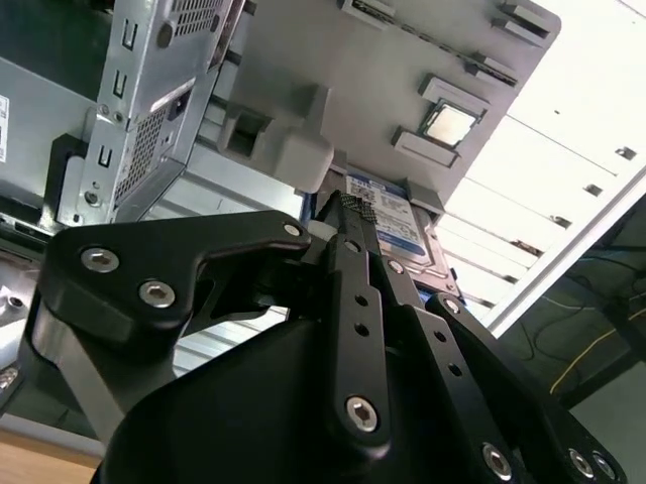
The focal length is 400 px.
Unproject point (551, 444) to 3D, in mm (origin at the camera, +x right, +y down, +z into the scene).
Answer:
(46, 41, 80)

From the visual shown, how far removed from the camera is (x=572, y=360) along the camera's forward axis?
1.637 m

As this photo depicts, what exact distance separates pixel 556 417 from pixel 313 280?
6.6 centimetres

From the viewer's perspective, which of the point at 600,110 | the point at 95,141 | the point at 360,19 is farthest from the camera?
the point at 600,110

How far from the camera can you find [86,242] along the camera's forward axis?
0.075 meters

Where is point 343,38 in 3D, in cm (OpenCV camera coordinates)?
(1.8, -15.7, 30.9)

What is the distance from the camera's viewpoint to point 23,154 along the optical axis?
0.209 metres

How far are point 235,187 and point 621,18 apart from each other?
0.344 meters

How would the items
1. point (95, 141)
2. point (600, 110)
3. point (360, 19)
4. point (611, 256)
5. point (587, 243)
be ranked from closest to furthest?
point (95, 141), point (360, 19), point (600, 110), point (587, 243), point (611, 256)

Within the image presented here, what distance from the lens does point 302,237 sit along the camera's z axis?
0.117 m

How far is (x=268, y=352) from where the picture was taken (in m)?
0.076

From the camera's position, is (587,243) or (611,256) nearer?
(587,243)

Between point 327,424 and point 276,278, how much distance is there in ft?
0.182

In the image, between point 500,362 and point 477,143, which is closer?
point 500,362

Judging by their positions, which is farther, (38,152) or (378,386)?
(38,152)

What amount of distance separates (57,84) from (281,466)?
209 millimetres

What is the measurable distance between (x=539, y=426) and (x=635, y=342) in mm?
1621

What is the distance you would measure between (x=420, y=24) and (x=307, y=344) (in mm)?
295

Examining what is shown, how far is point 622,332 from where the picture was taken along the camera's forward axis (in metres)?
1.375

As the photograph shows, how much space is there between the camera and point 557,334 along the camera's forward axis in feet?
5.132

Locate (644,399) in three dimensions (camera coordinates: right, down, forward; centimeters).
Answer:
(124.2, 61.4, 152.1)

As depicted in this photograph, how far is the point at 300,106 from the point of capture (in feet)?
1.113

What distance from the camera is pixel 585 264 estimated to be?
53.02 inches
